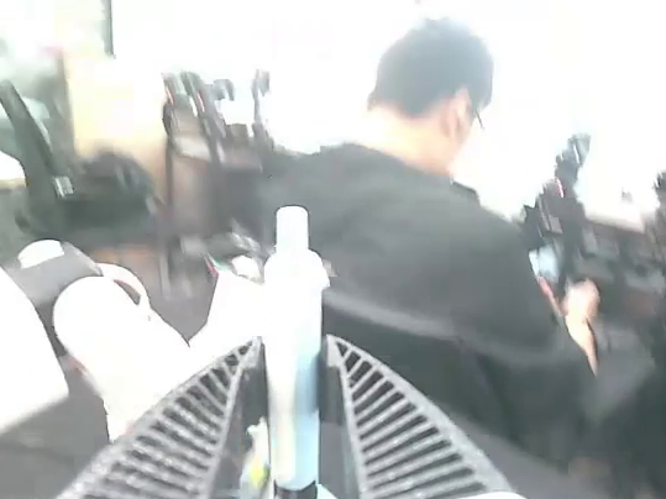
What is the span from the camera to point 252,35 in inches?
113.89

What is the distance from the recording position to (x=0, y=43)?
2583mm

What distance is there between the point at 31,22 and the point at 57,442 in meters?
2.770

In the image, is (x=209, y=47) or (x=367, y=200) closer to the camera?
(x=367, y=200)

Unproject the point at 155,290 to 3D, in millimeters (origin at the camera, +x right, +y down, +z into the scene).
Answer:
(-241, 56, 754)

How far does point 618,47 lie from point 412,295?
2000 millimetres

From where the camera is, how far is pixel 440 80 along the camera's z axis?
740 mm

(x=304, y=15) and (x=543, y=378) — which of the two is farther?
(x=304, y=15)

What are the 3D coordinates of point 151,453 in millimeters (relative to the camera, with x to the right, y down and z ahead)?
(-29, 33, 89)

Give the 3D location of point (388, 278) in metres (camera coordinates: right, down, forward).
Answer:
(0.063, 0.033, 0.630)

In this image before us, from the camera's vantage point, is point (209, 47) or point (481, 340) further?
point (209, 47)

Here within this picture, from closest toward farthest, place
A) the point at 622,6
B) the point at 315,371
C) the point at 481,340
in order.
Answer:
the point at 315,371 < the point at 481,340 < the point at 622,6

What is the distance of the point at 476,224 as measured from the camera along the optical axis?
2.050ft

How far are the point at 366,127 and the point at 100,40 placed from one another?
2558 mm

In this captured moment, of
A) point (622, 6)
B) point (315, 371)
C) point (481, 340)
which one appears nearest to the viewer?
point (315, 371)

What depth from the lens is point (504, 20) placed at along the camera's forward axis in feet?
8.203

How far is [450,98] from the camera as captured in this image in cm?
74.7

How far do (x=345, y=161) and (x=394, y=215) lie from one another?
0.395 feet

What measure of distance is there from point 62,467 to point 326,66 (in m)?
2.659

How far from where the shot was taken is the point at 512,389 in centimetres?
60.2

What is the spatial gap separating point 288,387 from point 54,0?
3159 millimetres

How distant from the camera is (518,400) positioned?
0.605 meters

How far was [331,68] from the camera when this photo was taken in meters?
2.838
